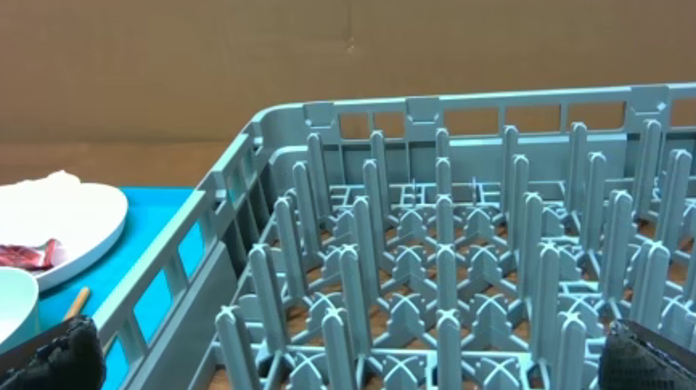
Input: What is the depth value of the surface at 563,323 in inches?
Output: About 8.9 inches
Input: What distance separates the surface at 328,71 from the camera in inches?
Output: About 24.2 inches
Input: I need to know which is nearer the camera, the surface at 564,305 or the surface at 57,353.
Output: The surface at 57,353
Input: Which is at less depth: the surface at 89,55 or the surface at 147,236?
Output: The surface at 147,236
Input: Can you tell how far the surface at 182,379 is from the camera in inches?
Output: About 12.0 inches
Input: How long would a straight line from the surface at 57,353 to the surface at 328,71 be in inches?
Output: About 22.0 inches
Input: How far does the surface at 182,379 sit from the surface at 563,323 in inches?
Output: About 8.2 inches
